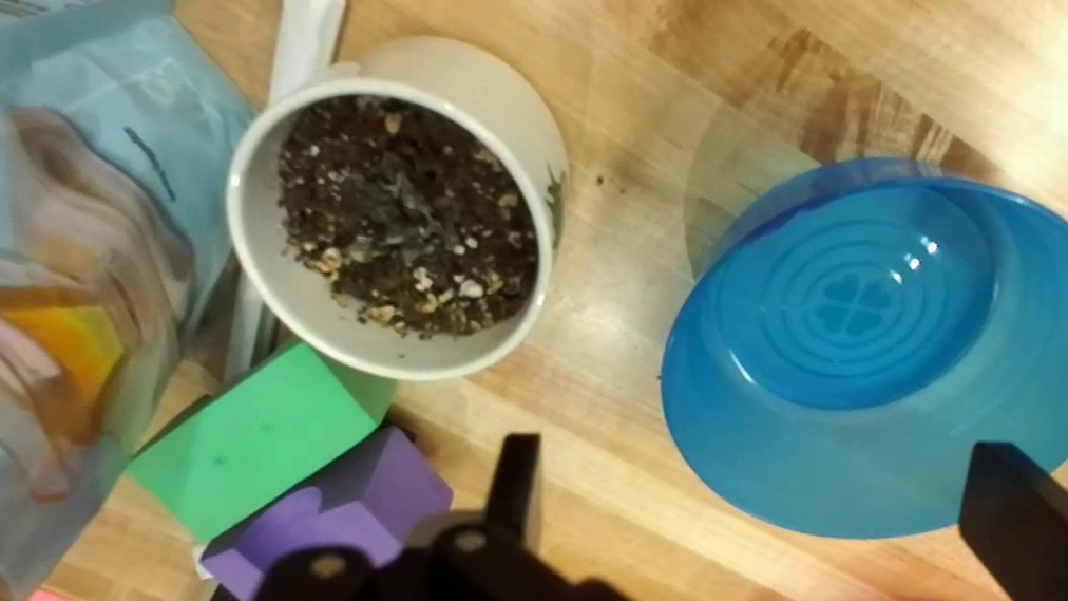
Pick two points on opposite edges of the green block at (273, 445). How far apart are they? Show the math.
True size ≈ 3.9 cm
Edge pixels: (232, 385), (299, 482)
Size in pixels = √((299 - 232)² + (482 - 385)²) = 118 px
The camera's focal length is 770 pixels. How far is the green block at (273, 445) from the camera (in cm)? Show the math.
Distance from the camera = focal length × true size / size in pixels = 770 × 3.9 / 118 = 25.4 cm
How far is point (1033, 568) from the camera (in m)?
0.14
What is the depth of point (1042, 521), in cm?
13.2
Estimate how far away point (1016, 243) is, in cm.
22.0
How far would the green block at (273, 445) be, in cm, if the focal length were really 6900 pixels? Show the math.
Distance from the camera = focal length × true size / size in pixels = 6900 × 3.9 / 118 = 228.1 cm
